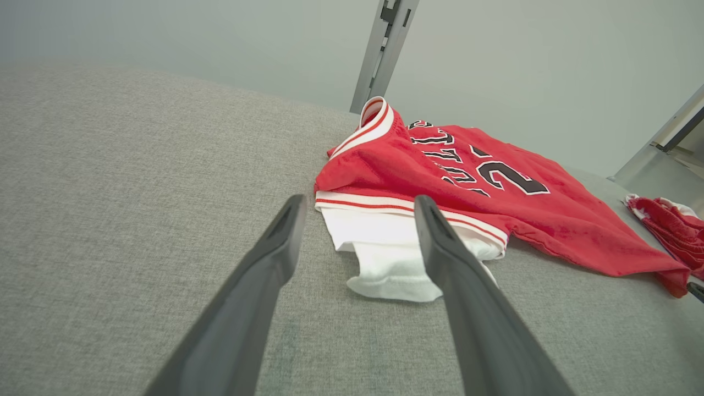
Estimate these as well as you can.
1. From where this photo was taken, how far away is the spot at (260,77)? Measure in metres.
Somewhere near 0.622 metres.
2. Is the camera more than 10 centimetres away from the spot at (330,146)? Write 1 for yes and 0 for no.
1
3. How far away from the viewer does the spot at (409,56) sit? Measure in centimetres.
63.0 centimetres or so.
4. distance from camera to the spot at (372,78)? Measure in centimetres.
Depth: 65.7 centimetres.
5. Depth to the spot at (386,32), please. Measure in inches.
I'd estimate 23.7 inches.
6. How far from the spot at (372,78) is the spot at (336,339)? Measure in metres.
Roughly 0.624 metres in a straight line.
